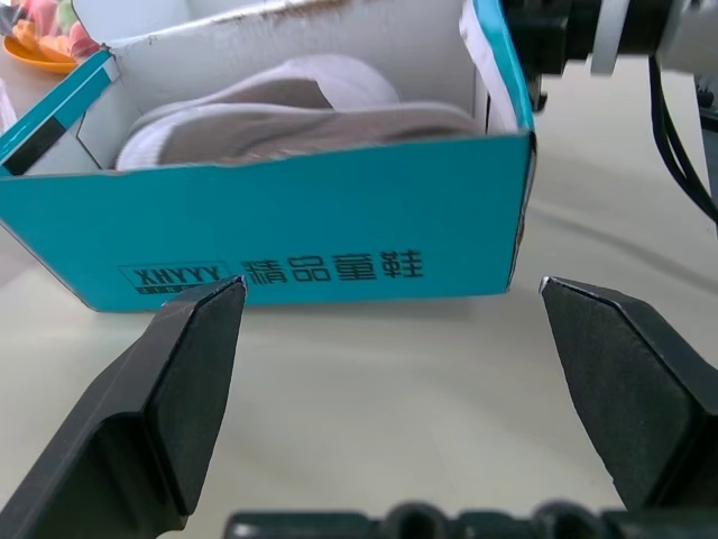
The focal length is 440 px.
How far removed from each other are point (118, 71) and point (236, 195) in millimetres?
171

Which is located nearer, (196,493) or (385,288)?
(196,493)

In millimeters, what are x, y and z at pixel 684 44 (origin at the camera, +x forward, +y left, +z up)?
(197, -147, 103)

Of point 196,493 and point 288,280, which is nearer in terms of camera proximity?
point 196,493

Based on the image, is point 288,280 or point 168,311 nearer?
point 168,311

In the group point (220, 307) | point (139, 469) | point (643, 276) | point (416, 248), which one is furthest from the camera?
point (643, 276)

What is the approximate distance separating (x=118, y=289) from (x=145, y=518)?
0.181m

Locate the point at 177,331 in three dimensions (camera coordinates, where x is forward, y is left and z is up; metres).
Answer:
(0.070, 0.029, -0.010)

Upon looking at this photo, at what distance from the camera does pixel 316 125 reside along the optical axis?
21.1 cm

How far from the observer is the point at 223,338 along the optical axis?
8.5 centimetres

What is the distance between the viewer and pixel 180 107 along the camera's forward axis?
0.814 ft

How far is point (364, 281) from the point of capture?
199 millimetres

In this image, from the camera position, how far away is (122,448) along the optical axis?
5.8 cm

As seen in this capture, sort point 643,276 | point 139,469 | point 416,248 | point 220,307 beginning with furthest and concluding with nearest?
point 643,276 → point 416,248 → point 220,307 → point 139,469

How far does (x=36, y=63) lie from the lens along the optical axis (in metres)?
0.445

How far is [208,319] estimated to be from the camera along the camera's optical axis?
0.077 m

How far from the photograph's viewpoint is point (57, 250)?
0.199 metres

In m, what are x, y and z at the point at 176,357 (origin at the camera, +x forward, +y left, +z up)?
(0.066, 0.027, -0.013)

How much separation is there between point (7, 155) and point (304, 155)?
0.145 meters

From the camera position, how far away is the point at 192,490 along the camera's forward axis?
69 mm

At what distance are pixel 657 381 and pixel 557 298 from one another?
0.114ft

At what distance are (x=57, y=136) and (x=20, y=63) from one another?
0.369 meters

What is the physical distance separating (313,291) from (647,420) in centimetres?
15.6
